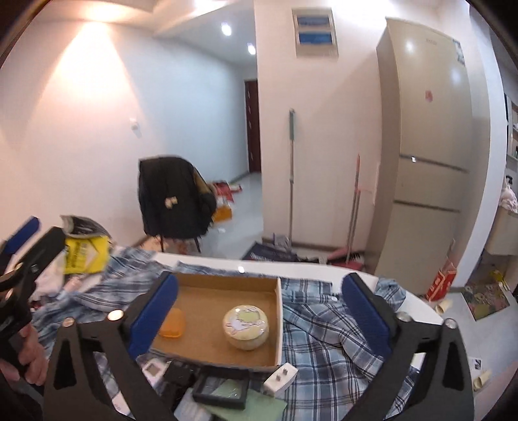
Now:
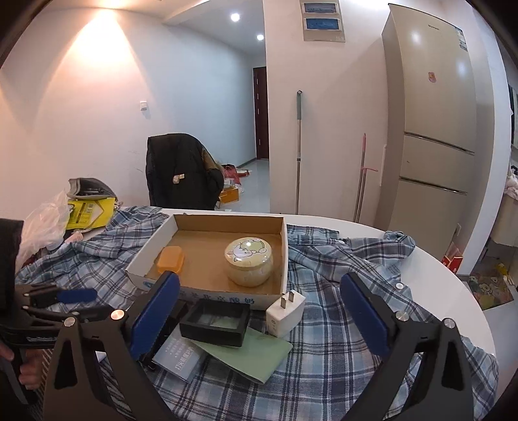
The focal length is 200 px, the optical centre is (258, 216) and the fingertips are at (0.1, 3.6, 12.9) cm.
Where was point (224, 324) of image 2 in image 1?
[228, 389]
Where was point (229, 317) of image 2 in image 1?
[232, 379]
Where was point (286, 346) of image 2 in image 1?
[281, 405]
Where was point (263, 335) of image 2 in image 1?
[261, 395]
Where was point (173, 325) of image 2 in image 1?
[184, 390]
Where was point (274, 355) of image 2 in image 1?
[271, 414]
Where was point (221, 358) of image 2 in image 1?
[229, 419]
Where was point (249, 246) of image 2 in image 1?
[245, 318]
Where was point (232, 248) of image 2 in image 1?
[230, 319]
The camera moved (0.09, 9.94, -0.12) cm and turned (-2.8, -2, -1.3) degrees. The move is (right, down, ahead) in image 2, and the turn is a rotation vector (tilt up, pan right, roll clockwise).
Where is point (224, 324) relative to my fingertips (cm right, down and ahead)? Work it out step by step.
Same point in image 1: (228, 389)
Lens distortion: too large to triangulate
Depth ≈ 20.9 cm
Right of the camera ≈ -4.0 cm
Down from the camera ≈ 12.8 cm
Offset = (right, down, depth) − fingertips = (-4.0, 12.8, 20.9) − (0.1, 3.6, 12.9) = (-4.1, 9.2, 8.0) cm
Between the fingers? no
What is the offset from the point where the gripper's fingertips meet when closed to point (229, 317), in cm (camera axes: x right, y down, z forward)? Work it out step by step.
Same point in image 1: (232, 379)
Lens distortion: too large to triangulate
Depth ≈ 21.9 cm
Right of the camera ≈ -3.5 cm
Down from the camera ≈ 12.3 cm
Offset = (right, down, depth) − fingertips = (-3.5, 12.3, 21.9) − (0.1, 3.6, 12.9) = (-3.6, 8.7, 9.0) cm
Between the fingers? no
